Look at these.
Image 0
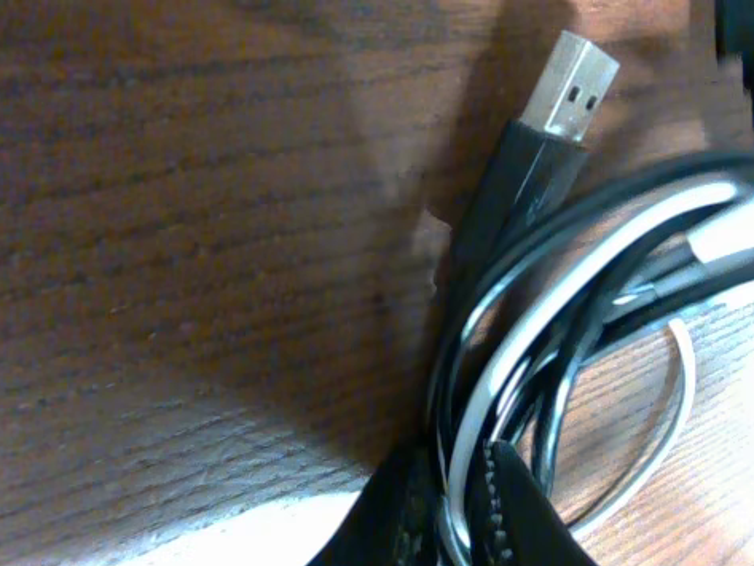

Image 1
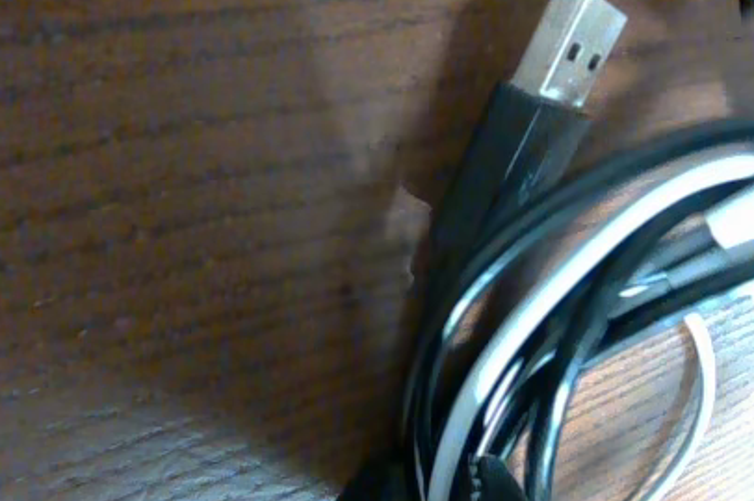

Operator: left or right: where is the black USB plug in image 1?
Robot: Right
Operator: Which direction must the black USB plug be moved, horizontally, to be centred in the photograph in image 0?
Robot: Left
